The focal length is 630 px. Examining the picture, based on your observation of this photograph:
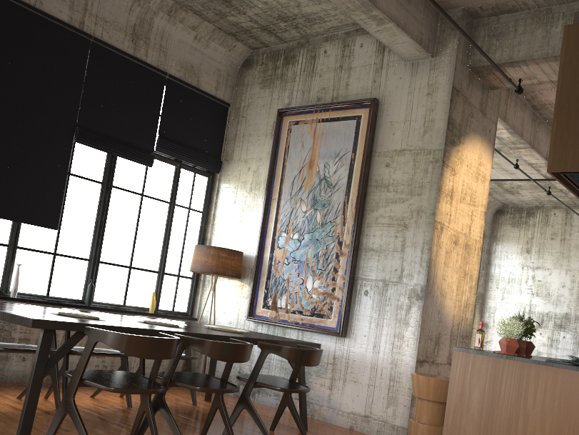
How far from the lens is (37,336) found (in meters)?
7.57

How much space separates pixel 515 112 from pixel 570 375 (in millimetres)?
7149

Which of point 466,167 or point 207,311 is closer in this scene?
point 466,167

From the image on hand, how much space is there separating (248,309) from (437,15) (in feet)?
15.0

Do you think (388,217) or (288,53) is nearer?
(388,217)

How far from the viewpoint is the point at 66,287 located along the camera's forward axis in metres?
7.98

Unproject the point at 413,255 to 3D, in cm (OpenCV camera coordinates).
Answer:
(148, 46, 766)

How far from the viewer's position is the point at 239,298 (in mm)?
9231

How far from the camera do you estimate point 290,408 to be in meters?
6.68

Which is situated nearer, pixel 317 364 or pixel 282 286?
pixel 317 364

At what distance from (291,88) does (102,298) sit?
13.3 feet

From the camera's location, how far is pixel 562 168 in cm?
427

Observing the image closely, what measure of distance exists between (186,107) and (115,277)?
2.73 metres

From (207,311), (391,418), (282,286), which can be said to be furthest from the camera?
(207,311)

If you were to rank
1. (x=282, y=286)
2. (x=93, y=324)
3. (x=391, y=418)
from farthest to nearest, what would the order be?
(x=282, y=286), (x=391, y=418), (x=93, y=324)

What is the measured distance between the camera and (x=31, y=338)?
750cm

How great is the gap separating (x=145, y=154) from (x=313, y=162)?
2334mm

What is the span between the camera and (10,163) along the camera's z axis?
7317mm

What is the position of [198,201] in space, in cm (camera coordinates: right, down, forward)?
(-140, -25, 977)

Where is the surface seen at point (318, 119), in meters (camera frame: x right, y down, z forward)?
(0.39, -1.35, 8.93)

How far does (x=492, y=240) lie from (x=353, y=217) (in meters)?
11.6

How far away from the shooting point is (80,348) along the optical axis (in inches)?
271

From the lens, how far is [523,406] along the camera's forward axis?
159 inches
